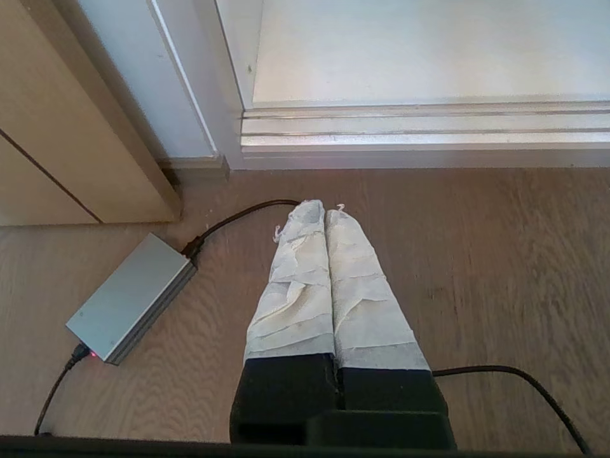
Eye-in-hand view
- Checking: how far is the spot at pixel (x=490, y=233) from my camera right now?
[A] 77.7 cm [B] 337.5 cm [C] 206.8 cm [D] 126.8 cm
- A
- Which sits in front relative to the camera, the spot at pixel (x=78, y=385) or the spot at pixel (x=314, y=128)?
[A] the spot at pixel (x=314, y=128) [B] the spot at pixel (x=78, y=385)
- B
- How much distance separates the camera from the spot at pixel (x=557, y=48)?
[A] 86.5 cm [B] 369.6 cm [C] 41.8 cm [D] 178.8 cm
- A
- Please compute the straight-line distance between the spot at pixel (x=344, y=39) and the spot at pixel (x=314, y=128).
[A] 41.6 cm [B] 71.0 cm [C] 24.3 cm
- C
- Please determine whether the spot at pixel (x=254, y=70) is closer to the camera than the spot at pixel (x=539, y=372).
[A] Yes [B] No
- B
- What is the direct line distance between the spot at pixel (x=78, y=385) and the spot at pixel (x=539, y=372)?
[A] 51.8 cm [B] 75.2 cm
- B
